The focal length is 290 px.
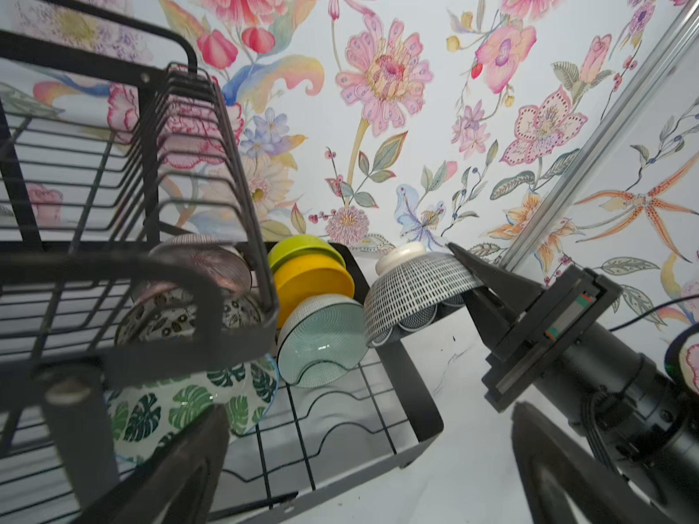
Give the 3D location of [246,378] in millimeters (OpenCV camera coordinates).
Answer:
(-100, 106, 298)

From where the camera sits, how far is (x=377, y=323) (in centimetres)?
21.5

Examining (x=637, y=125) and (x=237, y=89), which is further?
(x=637, y=125)

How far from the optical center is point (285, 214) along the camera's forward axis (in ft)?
1.79

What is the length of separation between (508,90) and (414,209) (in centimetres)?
26.0

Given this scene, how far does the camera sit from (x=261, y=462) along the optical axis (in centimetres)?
27.4

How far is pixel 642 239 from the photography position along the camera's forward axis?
518 millimetres

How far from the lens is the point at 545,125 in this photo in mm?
551

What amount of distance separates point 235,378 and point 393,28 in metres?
0.46

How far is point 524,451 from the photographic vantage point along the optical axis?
8.7 cm

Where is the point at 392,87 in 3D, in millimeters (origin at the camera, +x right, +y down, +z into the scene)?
(69, -258, 455)

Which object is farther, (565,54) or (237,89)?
(565,54)

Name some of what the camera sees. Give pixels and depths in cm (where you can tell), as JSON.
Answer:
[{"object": "pink ribbed", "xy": [200, 259]}, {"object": "dark blue patterned bowl", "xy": [419, 291], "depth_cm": 20.5}]

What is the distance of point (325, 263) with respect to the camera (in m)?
0.35

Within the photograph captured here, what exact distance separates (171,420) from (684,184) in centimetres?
80.7

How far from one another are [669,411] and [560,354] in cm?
5.3

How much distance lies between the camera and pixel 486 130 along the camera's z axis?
53.5cm

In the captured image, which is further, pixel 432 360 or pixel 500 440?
pixel 432 360
